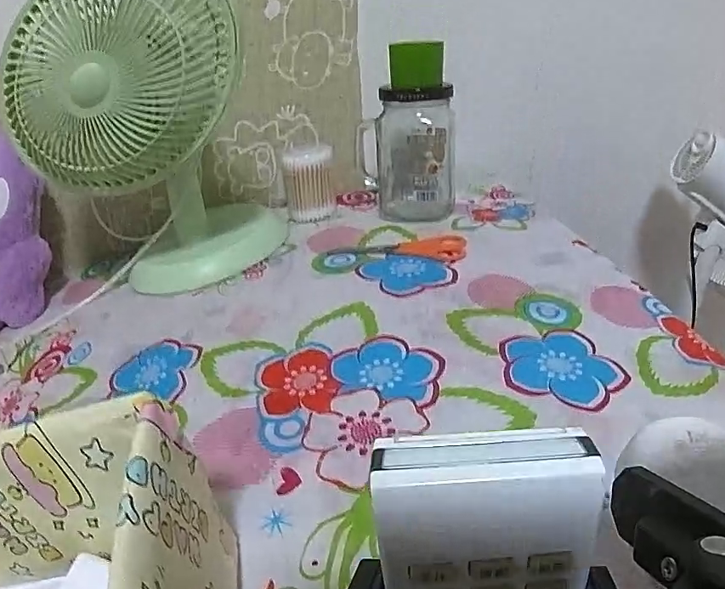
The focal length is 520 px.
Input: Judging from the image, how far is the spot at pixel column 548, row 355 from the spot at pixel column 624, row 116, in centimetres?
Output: Roughly 53.0 centimetres
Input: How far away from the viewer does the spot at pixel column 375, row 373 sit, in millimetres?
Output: Roughly 328 millimetres
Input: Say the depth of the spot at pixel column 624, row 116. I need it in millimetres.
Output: Roughly 672 millimetres
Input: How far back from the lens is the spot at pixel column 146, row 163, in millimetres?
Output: Roughly 397 millimetres
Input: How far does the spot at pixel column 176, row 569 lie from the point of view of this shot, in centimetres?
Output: Roughly 14.3 centimetres
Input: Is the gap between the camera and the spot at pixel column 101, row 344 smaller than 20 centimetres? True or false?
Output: False
